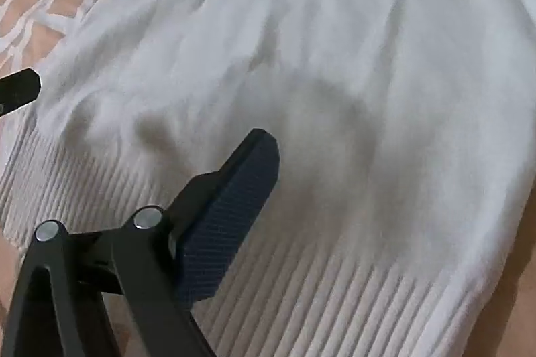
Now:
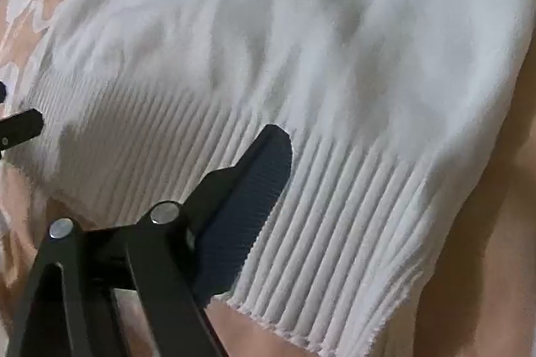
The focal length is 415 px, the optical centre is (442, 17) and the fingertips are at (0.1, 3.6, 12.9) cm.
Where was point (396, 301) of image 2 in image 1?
out of view
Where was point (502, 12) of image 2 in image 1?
[509, 150]
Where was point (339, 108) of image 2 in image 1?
[360, 233]
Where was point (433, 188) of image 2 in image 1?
[454, 307]
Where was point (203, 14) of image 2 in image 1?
[213, 119]
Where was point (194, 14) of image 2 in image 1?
[202, 117]
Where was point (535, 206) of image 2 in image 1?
out of view
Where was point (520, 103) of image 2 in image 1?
[524, 233]
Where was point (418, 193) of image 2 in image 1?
[438, 311]
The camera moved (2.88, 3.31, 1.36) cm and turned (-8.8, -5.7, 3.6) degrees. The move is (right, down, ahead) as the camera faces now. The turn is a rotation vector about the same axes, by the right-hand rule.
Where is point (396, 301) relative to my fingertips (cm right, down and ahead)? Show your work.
Same point in image 1: out of view, so can't triangulate
Depth by eye ≈ 11.2 cm
Right of the camera ≈ -1.5 cm
Down from the camera ≈ 9.3 cm
Offset = (right, down, depth) − fingertips = (-1.5, 9.3, 11.2) − (0.1, 3.6, 12.9) = (-1.6, 5.7, -1.7) cm
Between the fingers? no
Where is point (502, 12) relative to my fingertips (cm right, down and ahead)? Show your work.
Same point in image 1: (509, 150)
Lens distortion: too large to triangulate
Depth by eye ≈ 18.1 cm
Right of the camera = (x − centre x) × depth / focal length = (502 − 442) × 18.1 / 415 = 2.6 cm
Down from the camera = (y − centre y) × depth / focal length = (12 − 17) × 18.1 / 415 = -0.2 cm
Offset = (right, down, depth) − fingertips = (2.6, -0.2, 18.1) − (0.1, 3.6, 12.9) = (2.5, -3.8, 5.2) cm
Between the fingers? no
